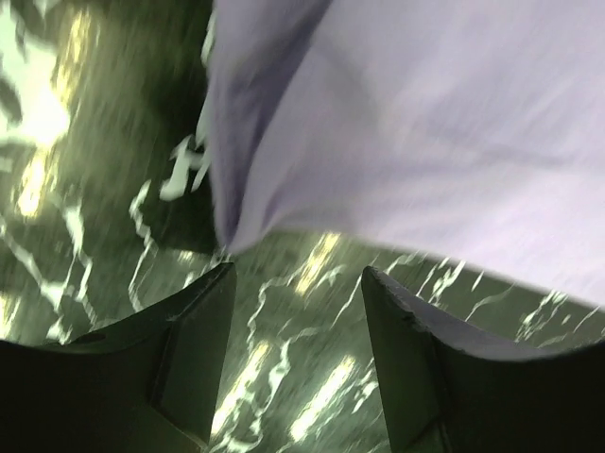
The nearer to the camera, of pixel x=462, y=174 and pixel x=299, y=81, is pixel x=299, y=81.
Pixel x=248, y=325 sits 17.9 centimeters from the camera.
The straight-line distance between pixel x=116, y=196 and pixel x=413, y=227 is 12.5 centimeters.
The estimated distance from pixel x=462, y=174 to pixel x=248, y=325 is 12.1 centimeters.
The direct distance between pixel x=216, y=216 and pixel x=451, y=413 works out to 10.8 centimeters.
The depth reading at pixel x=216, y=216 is 14.6 centimeters.
